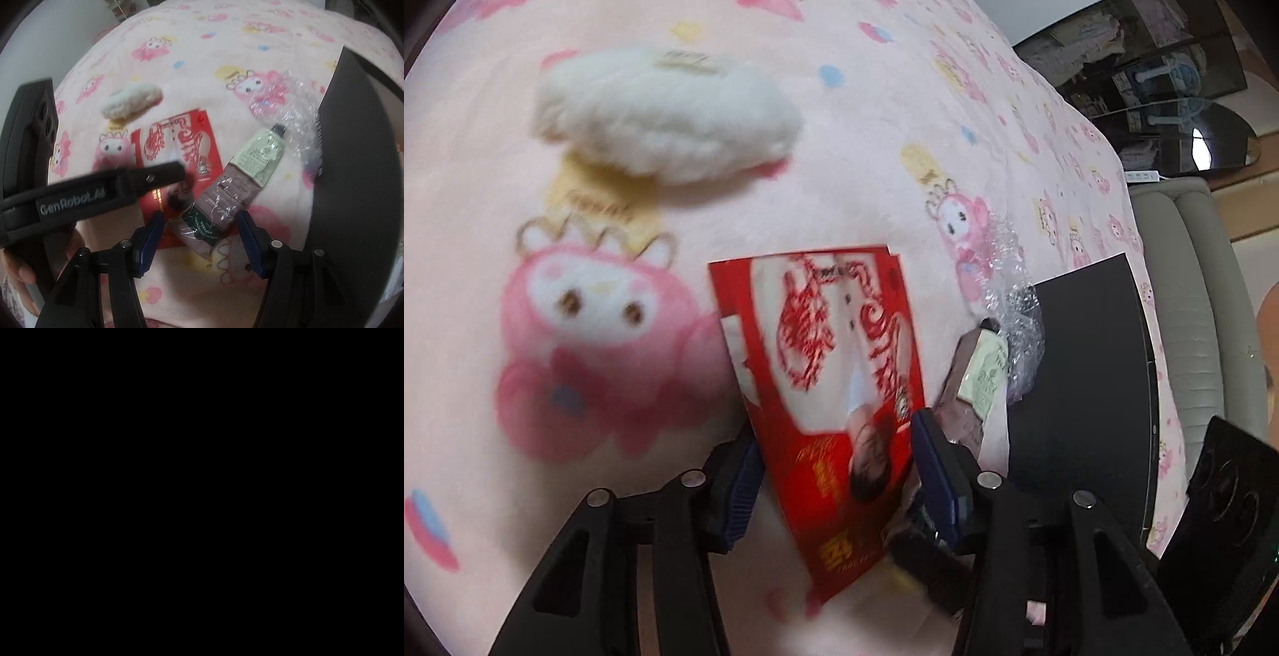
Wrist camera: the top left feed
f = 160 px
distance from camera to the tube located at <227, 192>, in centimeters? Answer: 12.3cm.
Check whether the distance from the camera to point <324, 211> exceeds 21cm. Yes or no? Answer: No.
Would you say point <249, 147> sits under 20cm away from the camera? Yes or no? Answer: Yes.
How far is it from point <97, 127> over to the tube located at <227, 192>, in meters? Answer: Roughly 0.217m in a straight line.
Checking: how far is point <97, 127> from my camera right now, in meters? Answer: About 0.199m.
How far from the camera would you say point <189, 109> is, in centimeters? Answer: Maybe 17.0cm.
